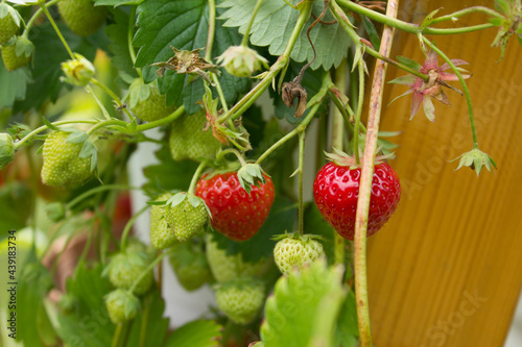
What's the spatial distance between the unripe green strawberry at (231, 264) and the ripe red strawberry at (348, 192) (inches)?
4.3

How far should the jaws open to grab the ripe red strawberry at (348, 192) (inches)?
1.2

